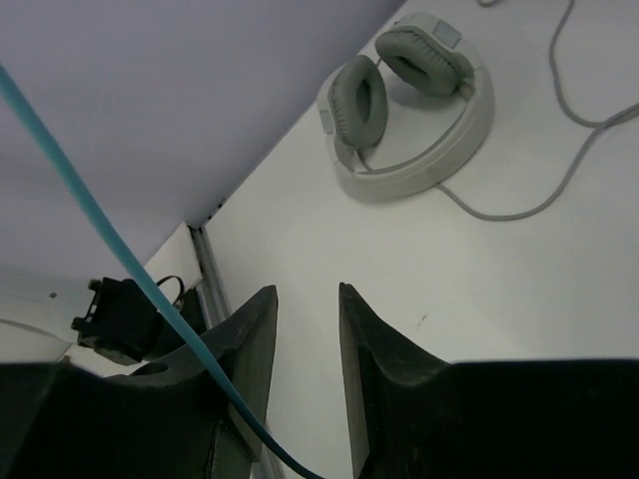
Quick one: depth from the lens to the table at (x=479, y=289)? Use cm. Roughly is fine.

Depth: 32 centimetres.

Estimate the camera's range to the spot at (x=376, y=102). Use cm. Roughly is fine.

The camera is 48 centimetres from the spot at (x=376, y=102).

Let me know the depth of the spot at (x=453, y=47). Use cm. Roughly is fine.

39 centimetres, roughly.

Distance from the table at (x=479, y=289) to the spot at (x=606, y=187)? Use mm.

Around 120 millimetres.

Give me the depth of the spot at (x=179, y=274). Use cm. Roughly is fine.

That's 65 centimetres.

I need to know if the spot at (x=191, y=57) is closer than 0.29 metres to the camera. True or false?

False

